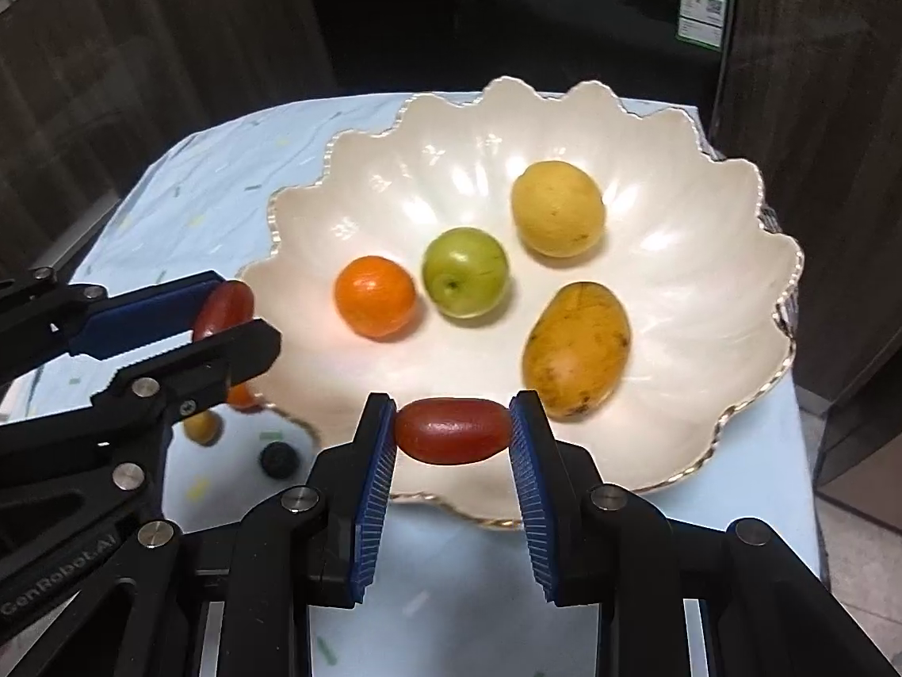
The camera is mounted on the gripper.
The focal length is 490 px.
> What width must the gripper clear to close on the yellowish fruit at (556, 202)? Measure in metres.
Approximately 0.052 metres.
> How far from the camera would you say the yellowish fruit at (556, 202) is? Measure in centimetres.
Approximately 25.6 centimetres.
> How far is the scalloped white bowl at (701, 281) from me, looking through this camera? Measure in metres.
Approximately 0.247 metres.
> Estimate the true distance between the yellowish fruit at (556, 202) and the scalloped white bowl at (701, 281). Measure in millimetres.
Approximately 94 millimetres.
